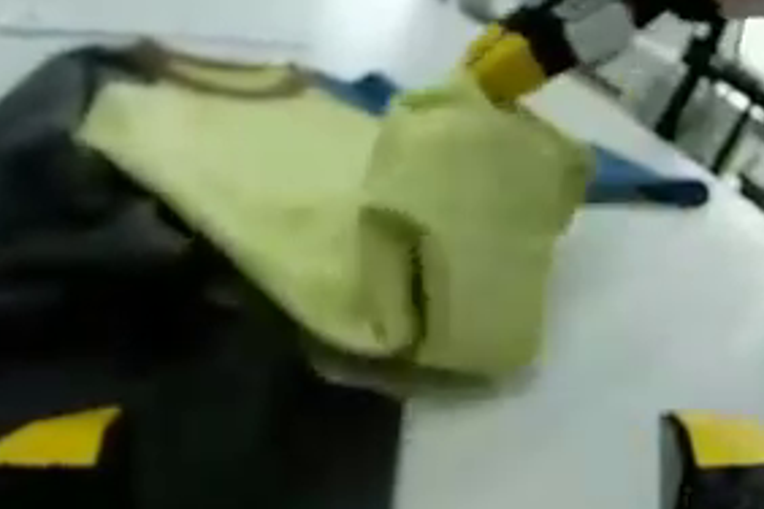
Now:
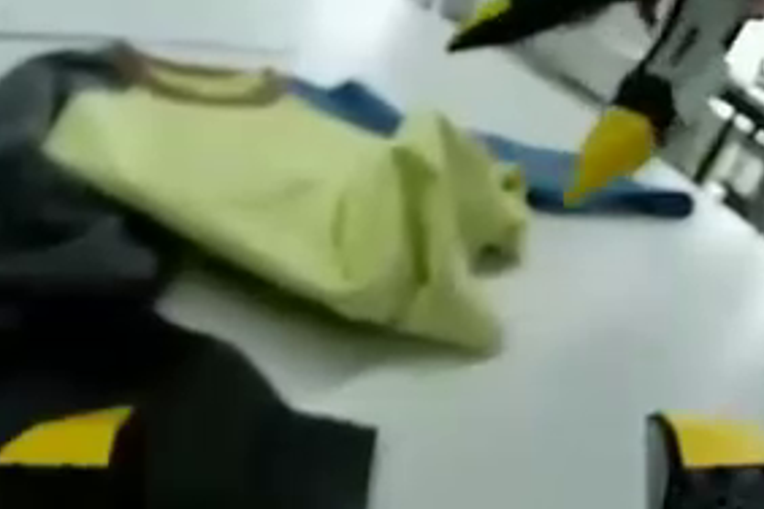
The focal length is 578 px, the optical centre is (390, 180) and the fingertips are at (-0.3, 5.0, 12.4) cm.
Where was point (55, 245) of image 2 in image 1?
[92, 227]
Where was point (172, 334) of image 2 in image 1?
[205, 309]
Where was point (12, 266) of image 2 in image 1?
[51, 248]
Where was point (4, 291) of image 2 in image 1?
[45, 270]
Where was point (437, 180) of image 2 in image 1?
[457, 168]
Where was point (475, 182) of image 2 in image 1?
[494, 171]
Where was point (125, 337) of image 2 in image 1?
[161, 312]
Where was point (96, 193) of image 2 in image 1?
[127, 179]
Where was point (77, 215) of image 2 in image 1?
[111, 200]
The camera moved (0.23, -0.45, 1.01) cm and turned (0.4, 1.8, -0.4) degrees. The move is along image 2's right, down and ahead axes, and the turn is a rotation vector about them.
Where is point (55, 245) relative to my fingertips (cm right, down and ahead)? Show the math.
Match in image 1: (92, 227)
Lens distortion: too large to triangulate
Depth: about 17.6 cm
Right of the camera: about -11.7 cm
Down from the camera: about 2.2 cm
Offset = (right, down, depth) - fingertips = (-11.7, 2.2, 17.6) - (-0.3, 5.0, 12.4) = (-11.4, -2.8, 5.2) cm
Would the fingertips close on that exact spot? no
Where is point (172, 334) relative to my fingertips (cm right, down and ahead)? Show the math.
Match in image 1: (205, 309)
Lens distortion: too large to triangulate
Depth: about 18.2 cm
Right of the camera: about -7.5 cm
Down from the camera: about 5.2 cm
Offset = (right, down, depth) - fingertips = (-7.5, 5.2, 18.2) - (-0.3, 5.0, 12.4) = (-7.2, 0.2, 5.8) cm
Would the fingertips close on that exact spot? no
